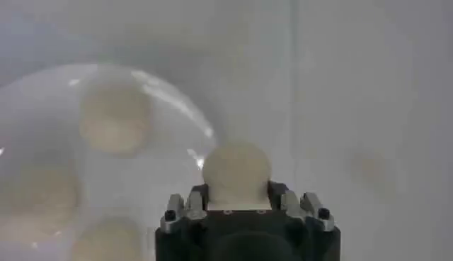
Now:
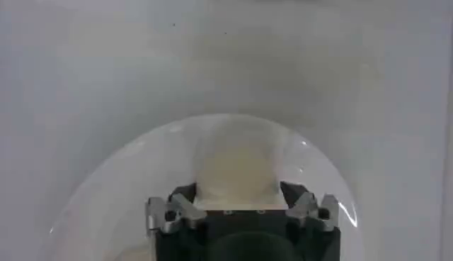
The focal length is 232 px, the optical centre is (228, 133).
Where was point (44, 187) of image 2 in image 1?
out of view
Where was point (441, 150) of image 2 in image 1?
[287, 105]
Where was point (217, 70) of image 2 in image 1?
[101, 35]
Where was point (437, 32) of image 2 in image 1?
[278, 22]
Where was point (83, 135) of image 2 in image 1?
out of view
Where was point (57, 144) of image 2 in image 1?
out of view
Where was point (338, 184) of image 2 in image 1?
[201, 122]
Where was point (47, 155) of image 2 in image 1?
out of view
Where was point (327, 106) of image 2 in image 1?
[194, 68]
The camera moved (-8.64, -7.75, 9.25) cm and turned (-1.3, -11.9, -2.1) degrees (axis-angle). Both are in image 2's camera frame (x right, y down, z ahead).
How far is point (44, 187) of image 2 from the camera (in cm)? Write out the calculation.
Same point in image 1: out of view, so can't triangulate
Estimated depth ~ 19.7 cm
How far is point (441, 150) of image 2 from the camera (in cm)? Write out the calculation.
Same point in image 1: (287, 105)
Lens distortion: small
Without the rotation = (287, 105) rotated by (1.3, 11.9, 2.1) degrees = (343, 100)
Parallax in x = 343 - 441 = -98 px
Pixels from centre = 343 - 228 = 115 px
Depth = (focal length * move right - pixels from centre * move ahead) / parallax = (232 * (-8.64) - 115 * 9.25) / (-98) = (-2004.48 - 1063.75) / (-98) = -3068.23 / (-98) = 31.3 cm
